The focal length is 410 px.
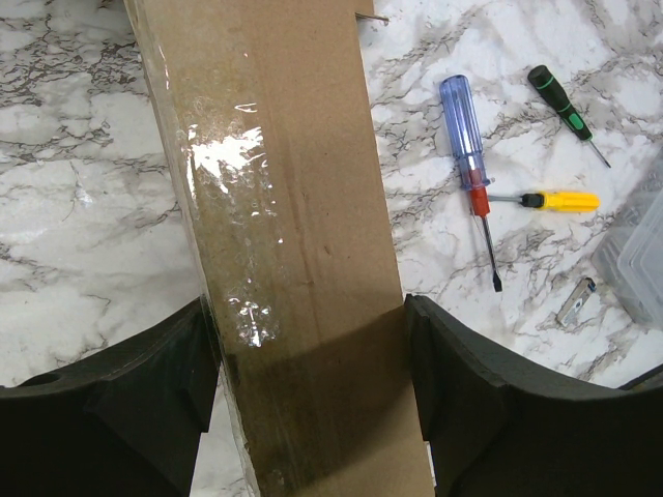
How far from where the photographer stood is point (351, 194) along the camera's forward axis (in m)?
0.124

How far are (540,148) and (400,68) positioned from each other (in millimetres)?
170

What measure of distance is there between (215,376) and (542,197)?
0.362 m

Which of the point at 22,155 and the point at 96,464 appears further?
the point at 22,155

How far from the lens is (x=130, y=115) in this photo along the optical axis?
10.24 inches

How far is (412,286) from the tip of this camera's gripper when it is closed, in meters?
0.219

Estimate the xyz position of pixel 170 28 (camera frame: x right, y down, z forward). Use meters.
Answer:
(-0.043, -0.059, 0.104)

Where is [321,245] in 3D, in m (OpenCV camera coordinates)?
(-0.004, -0.002, 0.122)

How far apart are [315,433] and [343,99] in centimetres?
10.3

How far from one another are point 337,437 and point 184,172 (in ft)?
0.305

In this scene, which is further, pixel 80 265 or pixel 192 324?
pixel 80 265

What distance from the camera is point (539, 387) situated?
0.066m

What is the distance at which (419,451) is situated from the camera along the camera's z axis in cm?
14.3

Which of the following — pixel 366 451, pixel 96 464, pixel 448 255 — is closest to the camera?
pixel 96 464

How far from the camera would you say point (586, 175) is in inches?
16.87

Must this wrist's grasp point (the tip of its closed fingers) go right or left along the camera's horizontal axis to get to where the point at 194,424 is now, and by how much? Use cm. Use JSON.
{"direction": "left", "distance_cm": 3.1}

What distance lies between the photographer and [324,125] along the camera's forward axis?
119 mm

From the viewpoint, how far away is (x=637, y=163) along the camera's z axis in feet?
1.507

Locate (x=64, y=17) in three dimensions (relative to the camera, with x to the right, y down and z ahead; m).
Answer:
(-0.163, -0.143, 0.243)

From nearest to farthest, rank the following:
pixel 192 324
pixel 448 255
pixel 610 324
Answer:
pixel 192 324, pixel 448 255, pixel 610 324

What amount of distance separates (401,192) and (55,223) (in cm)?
25.0

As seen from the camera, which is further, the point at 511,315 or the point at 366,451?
the point at 511,315

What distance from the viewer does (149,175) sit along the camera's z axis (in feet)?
0.878

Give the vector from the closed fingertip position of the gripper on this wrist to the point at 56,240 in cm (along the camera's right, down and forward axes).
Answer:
(-16.7, -2.7, 10.2)

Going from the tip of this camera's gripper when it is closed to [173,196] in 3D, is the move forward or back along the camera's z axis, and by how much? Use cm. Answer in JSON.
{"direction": "forward", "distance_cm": 12.5}

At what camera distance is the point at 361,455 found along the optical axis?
133 mm

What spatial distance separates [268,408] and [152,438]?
41mm
